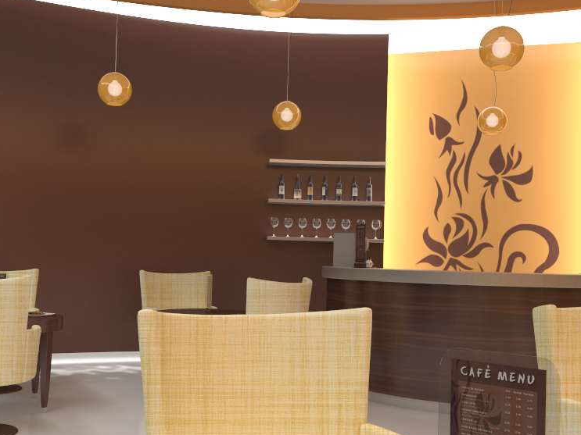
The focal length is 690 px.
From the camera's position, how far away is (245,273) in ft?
26.0

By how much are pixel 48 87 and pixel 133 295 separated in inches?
94.2

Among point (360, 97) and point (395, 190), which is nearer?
point (360, 97)

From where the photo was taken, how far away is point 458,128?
858cm

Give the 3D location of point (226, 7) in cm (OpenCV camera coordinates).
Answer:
(-70, -229, 766)

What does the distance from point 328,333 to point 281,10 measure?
87.5 inches

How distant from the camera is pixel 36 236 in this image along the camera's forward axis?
7.21m

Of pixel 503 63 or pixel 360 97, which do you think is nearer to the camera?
pixel 503 63

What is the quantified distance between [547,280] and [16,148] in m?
5.28

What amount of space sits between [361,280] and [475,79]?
3886 millimetres

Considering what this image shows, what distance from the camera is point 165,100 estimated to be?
7.81 metres

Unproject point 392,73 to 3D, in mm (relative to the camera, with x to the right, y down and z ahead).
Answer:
(1296, -1828, 8869)

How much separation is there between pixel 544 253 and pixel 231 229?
370cm

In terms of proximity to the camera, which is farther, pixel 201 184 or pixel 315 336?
pixel 201 184

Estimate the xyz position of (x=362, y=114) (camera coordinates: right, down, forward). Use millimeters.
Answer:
(833, -1192, 8089)

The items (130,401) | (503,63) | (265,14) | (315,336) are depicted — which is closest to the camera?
(315,336)

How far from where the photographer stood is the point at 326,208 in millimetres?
8044

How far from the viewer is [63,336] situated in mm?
7280

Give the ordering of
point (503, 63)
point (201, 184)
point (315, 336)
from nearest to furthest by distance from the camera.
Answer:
point (315, 336)
point (503, 63)
point (201, 184)

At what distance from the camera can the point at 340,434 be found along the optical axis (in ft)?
6.74

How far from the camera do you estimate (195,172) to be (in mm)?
7865

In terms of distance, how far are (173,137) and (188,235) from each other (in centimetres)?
111

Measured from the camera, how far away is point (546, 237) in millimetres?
8202
